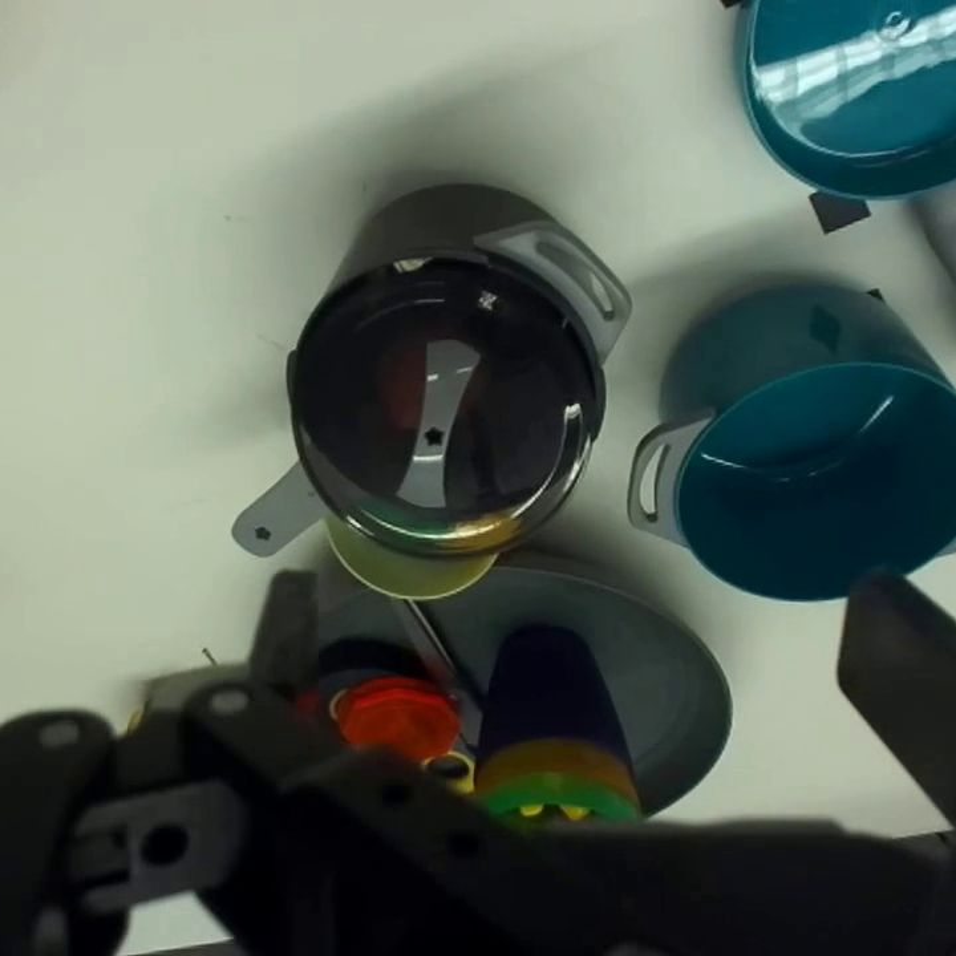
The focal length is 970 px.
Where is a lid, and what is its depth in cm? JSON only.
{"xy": [444, 393], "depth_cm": 34.8}
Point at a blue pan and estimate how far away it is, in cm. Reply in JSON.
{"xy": [898, 88], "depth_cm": 35.8}
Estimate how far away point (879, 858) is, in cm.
9.2
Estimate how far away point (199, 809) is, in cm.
11.3
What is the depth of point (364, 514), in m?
0.39
